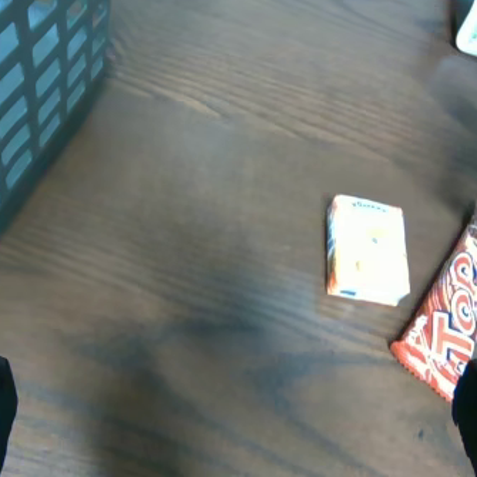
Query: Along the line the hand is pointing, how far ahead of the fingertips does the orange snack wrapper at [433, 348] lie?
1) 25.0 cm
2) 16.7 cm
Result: 2
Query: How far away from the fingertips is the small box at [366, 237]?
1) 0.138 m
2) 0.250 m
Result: 2
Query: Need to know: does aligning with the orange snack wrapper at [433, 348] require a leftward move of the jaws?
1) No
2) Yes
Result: 1
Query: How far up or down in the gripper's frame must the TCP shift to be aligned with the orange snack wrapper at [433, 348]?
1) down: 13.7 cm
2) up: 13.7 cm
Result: 1
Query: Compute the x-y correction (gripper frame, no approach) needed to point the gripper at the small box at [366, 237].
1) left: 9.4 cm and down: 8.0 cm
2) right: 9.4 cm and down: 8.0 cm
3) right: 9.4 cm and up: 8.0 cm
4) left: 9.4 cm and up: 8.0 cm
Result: 2
